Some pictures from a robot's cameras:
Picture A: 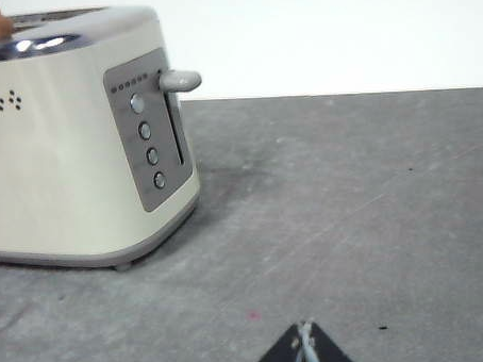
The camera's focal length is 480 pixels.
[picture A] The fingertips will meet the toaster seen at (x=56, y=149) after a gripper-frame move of 17.0 centimeters to the left, 1.2 centimeters up and 22.7 centimeters forward.
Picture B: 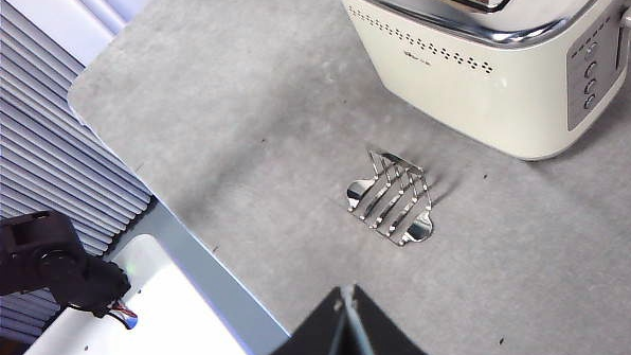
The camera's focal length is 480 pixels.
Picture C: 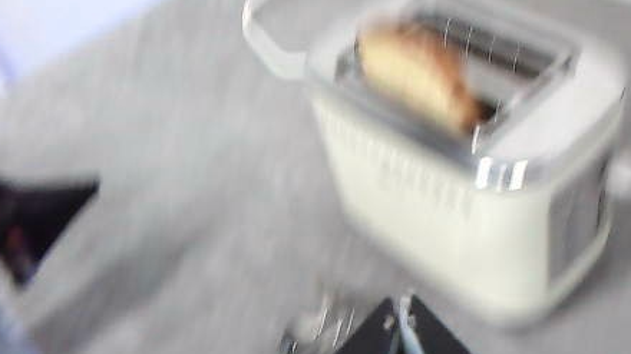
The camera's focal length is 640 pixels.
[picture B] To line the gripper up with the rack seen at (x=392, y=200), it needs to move 4.9 centimeters to the right.
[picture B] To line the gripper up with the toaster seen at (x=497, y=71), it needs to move 11.4 centimeters to the right.
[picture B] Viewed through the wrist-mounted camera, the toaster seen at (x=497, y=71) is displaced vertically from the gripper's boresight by 3.6 centimeters up.
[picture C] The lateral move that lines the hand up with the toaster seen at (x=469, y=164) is 4.6 centimeters to the right.
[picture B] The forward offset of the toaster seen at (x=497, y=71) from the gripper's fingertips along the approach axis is 27.1 centimeters.
